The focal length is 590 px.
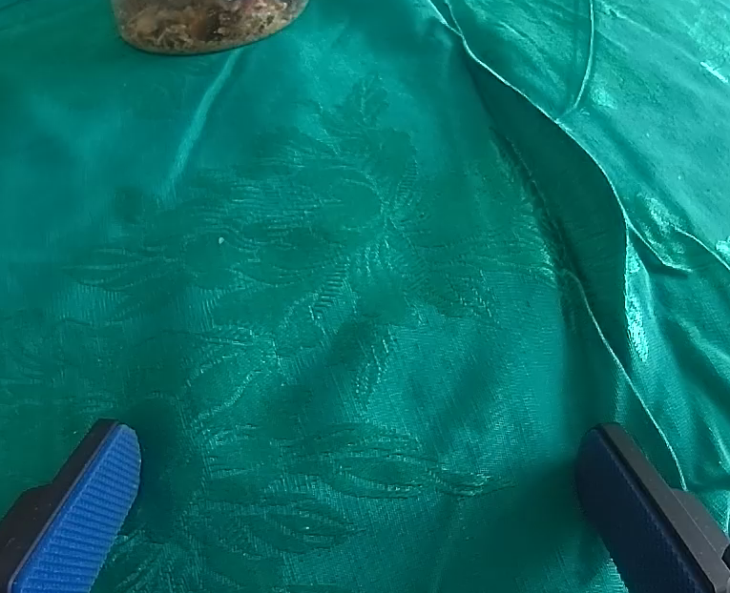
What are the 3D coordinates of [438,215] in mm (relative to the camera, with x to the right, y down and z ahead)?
(19, -21, 151)

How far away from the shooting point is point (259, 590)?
100mm

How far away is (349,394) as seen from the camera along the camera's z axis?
0.403ft

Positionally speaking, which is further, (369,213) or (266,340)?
(369,213)

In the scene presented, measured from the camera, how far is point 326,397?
0.402 feet

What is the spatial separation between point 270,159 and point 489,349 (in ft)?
0.269

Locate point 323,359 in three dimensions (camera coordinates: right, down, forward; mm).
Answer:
(-9, 14, 128)

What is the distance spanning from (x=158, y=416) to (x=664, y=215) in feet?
0.467

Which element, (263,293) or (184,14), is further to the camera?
(184,14)

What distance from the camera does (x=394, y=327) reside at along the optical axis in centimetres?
13.2

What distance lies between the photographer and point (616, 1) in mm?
228

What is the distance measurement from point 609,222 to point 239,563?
0.386 ft

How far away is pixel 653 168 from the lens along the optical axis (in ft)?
0.539

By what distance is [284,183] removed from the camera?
15.8 cm

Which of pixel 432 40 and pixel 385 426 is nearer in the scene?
pixel 385 426

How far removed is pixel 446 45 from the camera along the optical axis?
195 millimetres

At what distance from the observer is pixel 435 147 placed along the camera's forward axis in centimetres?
16.6

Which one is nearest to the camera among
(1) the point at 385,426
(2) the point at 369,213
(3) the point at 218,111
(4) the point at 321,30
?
(1) the point at 385,426

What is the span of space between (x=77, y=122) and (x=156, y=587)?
0.150 metres

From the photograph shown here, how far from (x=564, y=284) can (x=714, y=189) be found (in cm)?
7.2

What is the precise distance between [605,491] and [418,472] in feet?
0.121

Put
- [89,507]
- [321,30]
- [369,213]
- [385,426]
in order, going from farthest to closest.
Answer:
[321,30], [369,213], [385,426], [89,507]

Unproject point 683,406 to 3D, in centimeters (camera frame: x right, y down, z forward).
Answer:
(7.3, 2.6, 11.9)
